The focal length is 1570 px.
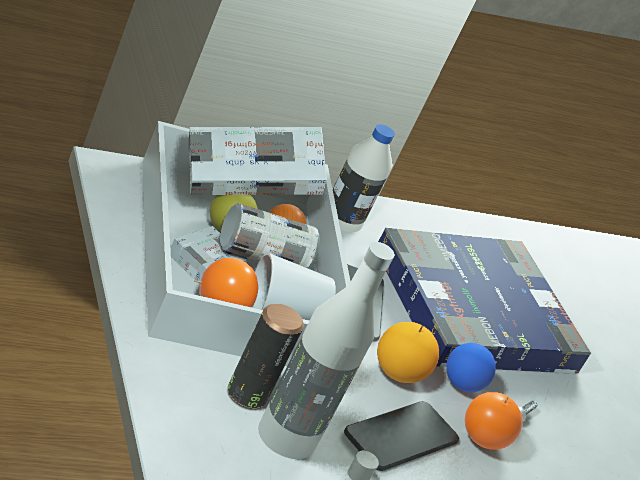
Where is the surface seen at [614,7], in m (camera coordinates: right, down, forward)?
(1.067, -0.843, 5.676)

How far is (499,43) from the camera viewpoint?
5.342 meters

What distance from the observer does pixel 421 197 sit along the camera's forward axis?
4.354 m

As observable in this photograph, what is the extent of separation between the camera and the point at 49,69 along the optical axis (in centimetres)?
415.1

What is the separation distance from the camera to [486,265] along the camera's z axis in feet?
7.576

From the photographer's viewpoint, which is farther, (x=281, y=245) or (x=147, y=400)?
(x=281, y=245)

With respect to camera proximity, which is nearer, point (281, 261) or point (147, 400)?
point (147, 400)

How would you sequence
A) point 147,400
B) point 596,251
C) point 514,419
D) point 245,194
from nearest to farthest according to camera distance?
point 147,400 < point 514,419 < point 245,194 < point 596,251

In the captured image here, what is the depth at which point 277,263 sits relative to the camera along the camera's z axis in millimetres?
2029

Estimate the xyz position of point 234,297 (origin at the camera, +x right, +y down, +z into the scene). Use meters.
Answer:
(-0.109, 0.073, 1.993)

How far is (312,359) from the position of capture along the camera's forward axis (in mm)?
1807

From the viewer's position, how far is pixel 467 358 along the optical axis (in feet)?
6.832

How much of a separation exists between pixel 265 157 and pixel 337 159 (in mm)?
1197

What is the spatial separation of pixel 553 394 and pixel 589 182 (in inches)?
105.50

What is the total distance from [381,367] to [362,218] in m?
0.317

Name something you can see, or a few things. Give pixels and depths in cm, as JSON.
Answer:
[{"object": "can", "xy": [265, 355], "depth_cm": 187.6}, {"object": "phone", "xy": [402, 434], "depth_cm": 198.8}]

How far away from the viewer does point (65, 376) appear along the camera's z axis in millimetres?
3253

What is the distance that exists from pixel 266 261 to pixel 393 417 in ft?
0.879
